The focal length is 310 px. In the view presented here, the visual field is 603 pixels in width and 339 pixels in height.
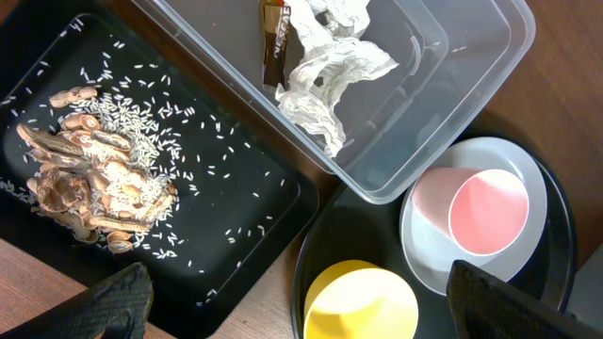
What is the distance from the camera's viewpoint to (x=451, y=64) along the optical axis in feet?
0.965

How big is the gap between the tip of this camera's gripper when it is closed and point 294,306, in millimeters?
248

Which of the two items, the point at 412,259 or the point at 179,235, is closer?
the point at 179,235

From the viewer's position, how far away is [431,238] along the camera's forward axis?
1.165 feet

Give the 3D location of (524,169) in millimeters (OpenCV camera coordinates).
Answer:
(260, -2, 357)

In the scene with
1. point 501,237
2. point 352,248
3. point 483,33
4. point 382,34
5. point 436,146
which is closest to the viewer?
point 436,146

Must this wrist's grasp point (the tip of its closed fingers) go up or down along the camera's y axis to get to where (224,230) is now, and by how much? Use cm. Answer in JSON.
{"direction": "down", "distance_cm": 2.6}

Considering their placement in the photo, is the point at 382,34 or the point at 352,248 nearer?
the point at 382,34

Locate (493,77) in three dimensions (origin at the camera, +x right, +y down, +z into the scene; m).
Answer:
(0.144, -0.071, 0.230)

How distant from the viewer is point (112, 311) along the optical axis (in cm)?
7.6

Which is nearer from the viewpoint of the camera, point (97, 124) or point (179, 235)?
point (97, 124)

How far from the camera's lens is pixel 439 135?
232 mm

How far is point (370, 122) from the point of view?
0.320 m

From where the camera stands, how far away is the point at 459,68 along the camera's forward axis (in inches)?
10.91

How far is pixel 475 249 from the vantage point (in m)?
0.268

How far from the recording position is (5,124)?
25.3 cm

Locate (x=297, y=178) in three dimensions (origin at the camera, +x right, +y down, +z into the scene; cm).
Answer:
(-0.6, 0.8, 31.4)

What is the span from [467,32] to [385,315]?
0.297 metres

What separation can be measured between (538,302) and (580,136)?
44.6cm

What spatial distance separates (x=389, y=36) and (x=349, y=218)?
0.636 ft

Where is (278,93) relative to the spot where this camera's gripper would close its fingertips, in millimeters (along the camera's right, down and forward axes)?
(-19, -96, 151)

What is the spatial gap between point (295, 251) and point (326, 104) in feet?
0.513

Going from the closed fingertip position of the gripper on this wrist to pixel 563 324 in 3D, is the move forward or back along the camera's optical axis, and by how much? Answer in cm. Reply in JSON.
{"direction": "back", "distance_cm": 3.7}

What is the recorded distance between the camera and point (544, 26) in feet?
1.155

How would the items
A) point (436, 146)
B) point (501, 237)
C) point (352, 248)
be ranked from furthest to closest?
1. point (352, 248)
2. point (501, 237)
3. point (436, 146)

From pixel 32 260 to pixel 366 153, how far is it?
32.7 centimetres

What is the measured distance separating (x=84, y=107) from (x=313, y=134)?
0.202 metres
